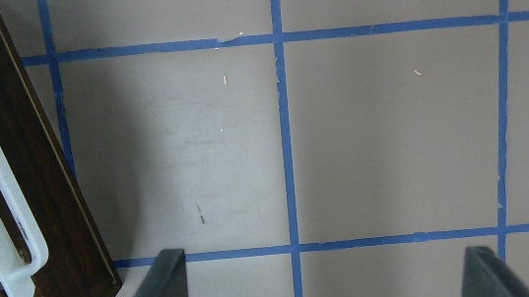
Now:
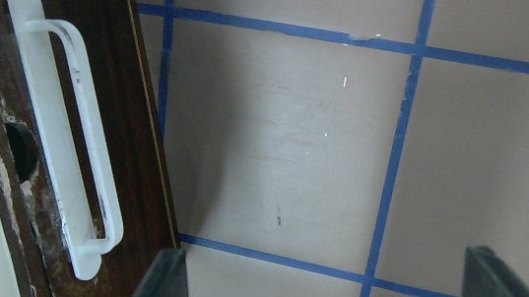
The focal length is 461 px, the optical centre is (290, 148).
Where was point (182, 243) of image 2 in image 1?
[118, 269]
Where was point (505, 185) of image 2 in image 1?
[381, 131]
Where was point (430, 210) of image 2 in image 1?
[329, 171]
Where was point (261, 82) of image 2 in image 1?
[152, 99]
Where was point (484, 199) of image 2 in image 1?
[368, 148]
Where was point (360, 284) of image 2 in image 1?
[289, 254]
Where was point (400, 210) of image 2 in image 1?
[304, 178]
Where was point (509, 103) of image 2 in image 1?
[363, 63]
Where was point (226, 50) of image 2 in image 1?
[113, 79]
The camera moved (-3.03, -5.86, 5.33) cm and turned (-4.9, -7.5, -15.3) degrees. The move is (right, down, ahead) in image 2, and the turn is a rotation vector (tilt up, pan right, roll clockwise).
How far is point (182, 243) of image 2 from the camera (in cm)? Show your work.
In image 1: (118, 269)
Lens distortion: small
Without the rotation = (118, 269) rotated by (4.9, 7.5, 15.3) degrees = (166, 185)
Shift in y = 185 - 243 = -58 px
Pixels from centre = 185 - 148 = 37 px
Depth = (focal length * move down - pixels from centre * move ahead) / shift = (461 * (-5.86) - 37 * 5.33) / (-58) = (-2701.46 - 197.21) / (-58) = -2898.67 / (-58) = 50.0 cm
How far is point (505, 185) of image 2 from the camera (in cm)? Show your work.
In image 1: (381, 131)
Lens distortion: small
Without the rotation = (381, 131) rotated by (4.9, 7.5, 15.3) degrees = (452, 124)
Shift in y = 124 - 185 = -61 px
Pixels from centre = 124 - 148 = -24 px
Depth = (focal length * move down - pixels from centre * move ahead) / shift = (461 * (-5.86) - (-24) * 5.33) / (-61) = (-2701.46 - (-127.92)) / (-61) = -2573.54 / (-61) = 42.2 cm
